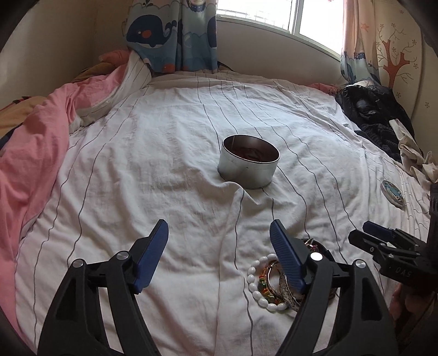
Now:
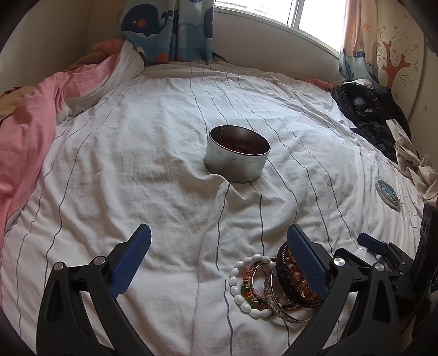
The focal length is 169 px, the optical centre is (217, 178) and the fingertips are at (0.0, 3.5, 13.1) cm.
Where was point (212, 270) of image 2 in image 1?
[231, 269]
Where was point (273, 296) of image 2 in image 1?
[288, 290]
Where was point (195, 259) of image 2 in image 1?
[215, 260]
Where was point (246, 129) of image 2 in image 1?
[256, 138]
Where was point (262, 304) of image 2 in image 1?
[278, 298]
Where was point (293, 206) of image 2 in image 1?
[302, 209]
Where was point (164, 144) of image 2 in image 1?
[180, 154]
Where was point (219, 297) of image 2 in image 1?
[240, 293]
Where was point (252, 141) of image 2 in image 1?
[262, 149]
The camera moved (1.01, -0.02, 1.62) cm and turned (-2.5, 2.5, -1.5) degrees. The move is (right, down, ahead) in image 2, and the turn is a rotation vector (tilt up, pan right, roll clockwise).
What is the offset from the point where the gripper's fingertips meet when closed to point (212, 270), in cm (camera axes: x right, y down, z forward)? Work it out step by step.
In image 1: (231, 269)
Lens distortion: large, but it mostly cancels out here
Without the rotation = (231, 269) rotated by (2.5, -2.5, 1.5) degrees = (221, 260)
Parallax in y = 260 - 270 = -10 px
Pixels from centre = 260 - 178 = 82 px
Depth = (focal length · move down - pixels from centre · move ahead) / parallax = (169 · (-0.02) - 82 · 1.62) / (-10) = (-3.38 - 132.84) / (-10) = -136.22 / (-10) = 13.6 cm
Right of the camera ≈ -0.5 cm
Down from the camera ≈ 8.2 cm
From the fingertips = (right, down, depth) - fingertips = (-0.5, 8.2, 13.6) - (0.0, 3.5, 13.1) = (-0.5, 4.7, 0.5) cm
Between the fingers? no
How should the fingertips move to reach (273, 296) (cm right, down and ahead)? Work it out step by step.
In image 1: (288, 290)
Lens distortion: large, but it mostly cancels out here
Without the rotation = (288, 290) rotated by (2.5, -2.5, 1.5) degrees = (275, 280)
Parallax in y = 280 - 296 = -16 px
Pixels from centre = 280 - 178 = 102 px
Depth = (focal length · move down - pixels from centre · move ahead) / parallax = (169 · (-0.02) - 102 · 1.62) / (-16) = (-3.38 - 165.24) / (-16) = -168.62 / (-16) = 10.5 cm
Right of the camera ≈ 4.5 cm
Down from the camera ≈ 9.4 cm
From the fingertips = (right, down, depth) - fingertips = (4.5, 9.4, 10.5) - (0.0, 3.5, 13.1) = (4.5, 5.9, -2.6) cm
Between the fingers? no
